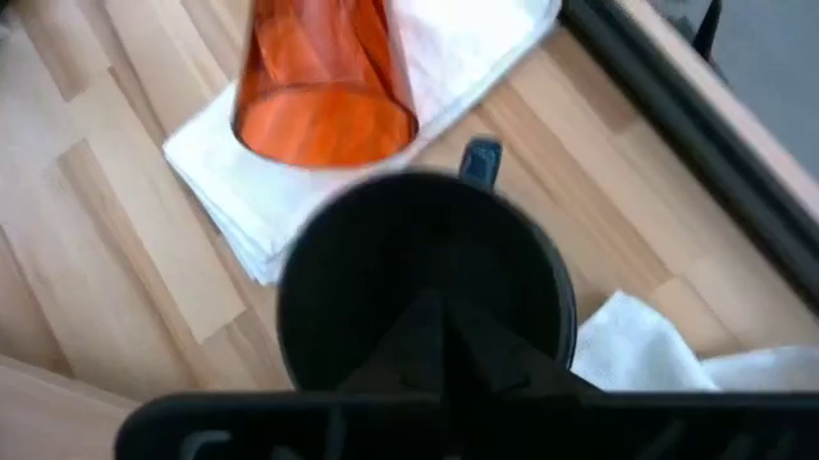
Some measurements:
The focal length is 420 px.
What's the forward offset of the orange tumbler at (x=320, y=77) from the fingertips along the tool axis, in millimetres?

~85 millimetres.

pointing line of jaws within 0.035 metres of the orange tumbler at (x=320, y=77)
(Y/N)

N.

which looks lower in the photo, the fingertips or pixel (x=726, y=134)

The fingertips.

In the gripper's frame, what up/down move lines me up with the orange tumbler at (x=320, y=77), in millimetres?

56 millimetres up.

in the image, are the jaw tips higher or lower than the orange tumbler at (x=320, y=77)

Lower.

